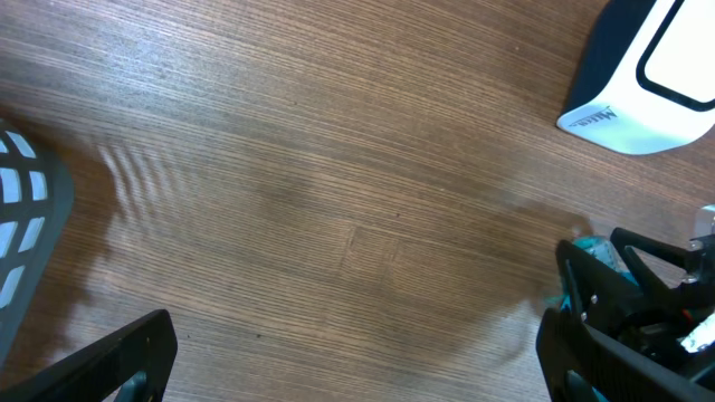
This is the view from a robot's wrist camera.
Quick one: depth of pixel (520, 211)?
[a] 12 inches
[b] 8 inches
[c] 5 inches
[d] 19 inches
[a]
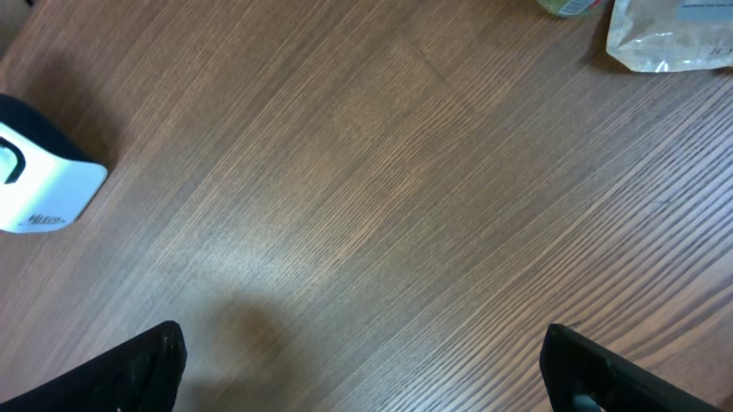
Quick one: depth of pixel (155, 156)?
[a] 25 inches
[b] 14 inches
[b]
